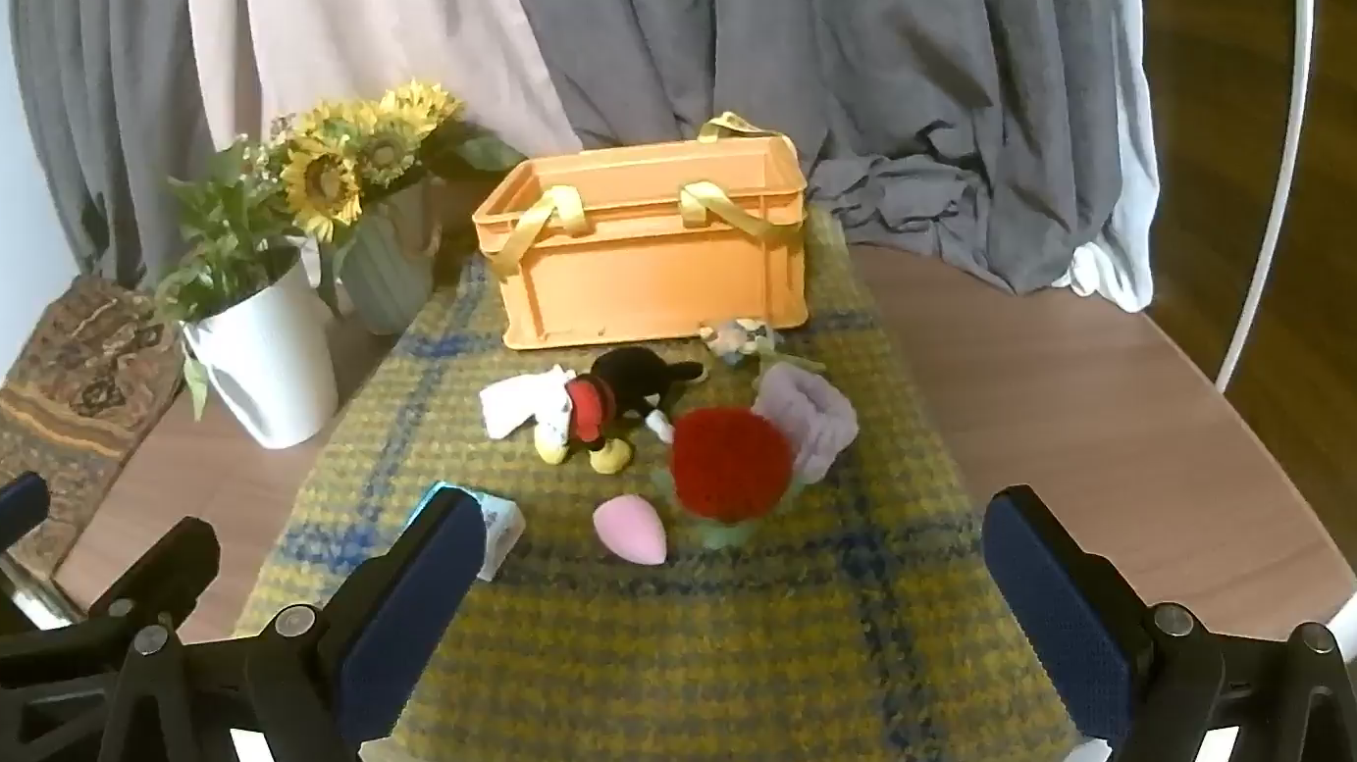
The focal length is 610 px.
[INFO] the red woolly ball at pixel <731, 460> width (real) (m): 0.076
[INFO] sensor-to-red woolly ball at pixel <731, 460> distance (m): 0.351
[INFO] the pink egg-shaped sponge at pixel <633, 529> z distance from camera (m): 0.341
